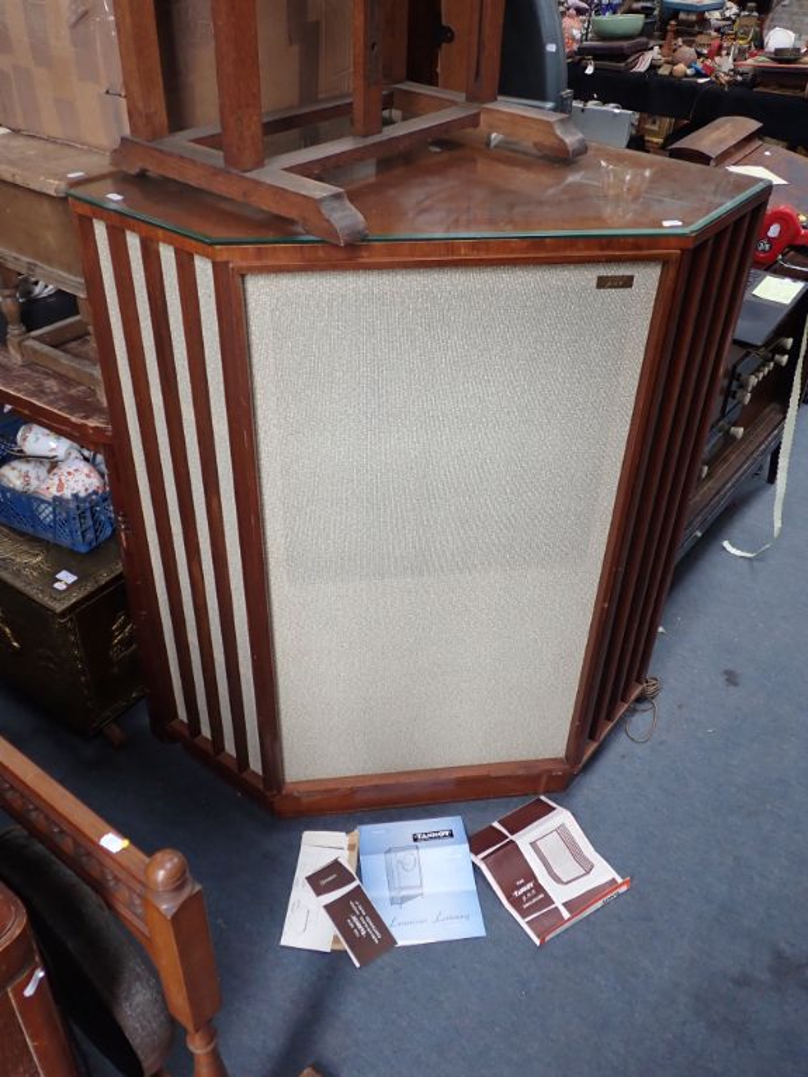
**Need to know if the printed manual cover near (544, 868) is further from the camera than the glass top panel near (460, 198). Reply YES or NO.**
YES

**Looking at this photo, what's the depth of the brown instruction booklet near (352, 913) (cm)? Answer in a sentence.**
Seen from the camera, the brown instruction booklet near (352, 913) lies at a depth of 232.5 centimetres.

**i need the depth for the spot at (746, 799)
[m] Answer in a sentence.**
The distance between the lens and the spot at (746, 799) is 2.589 metres.

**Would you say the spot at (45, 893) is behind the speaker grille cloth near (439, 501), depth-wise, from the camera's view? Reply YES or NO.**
NO

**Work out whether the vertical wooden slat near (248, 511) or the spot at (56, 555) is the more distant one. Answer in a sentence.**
Between the vertical wooden slat near (248, 511) and the spot at (56, 555), the more distant from the lens is the spot at (56, 555).

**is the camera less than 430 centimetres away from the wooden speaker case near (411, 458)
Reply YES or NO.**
YES

